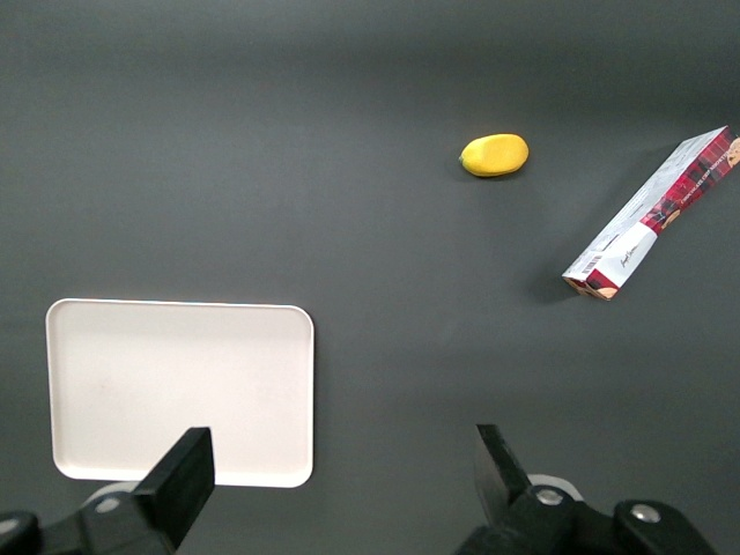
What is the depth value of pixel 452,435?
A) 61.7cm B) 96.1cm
A
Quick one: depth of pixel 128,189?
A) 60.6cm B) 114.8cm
A
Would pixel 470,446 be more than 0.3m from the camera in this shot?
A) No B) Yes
B
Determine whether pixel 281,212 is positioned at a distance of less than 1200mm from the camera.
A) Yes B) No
A
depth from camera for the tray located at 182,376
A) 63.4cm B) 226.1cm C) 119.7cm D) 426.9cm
A
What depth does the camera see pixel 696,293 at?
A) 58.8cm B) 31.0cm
A
